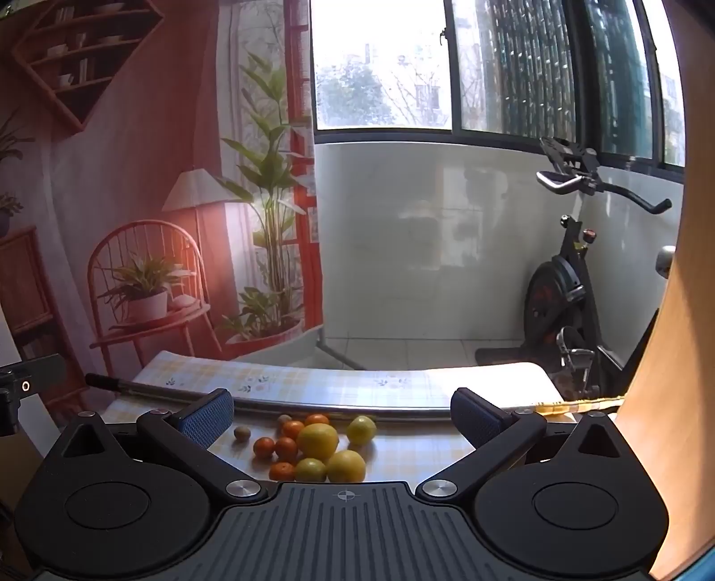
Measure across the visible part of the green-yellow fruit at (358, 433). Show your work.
True size ≈ 4.9 cm
Edges: (350, 442), (372, 420)
Size in pixels = √((372 − 350)² + (442 − 420)²) = 31 px
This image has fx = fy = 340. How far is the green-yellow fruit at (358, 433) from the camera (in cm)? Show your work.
Distance = focal length × true size / size in pixels = 340 × 4.9 / 31 = 53.7 cm
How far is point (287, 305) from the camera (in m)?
1.333
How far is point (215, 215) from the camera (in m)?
1.034
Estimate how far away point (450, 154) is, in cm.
130.3
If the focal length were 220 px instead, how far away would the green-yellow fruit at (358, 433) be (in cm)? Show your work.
Distance = focal length × true size / size in pixels = 220 × 4.9 / 31 = 34.8 cm
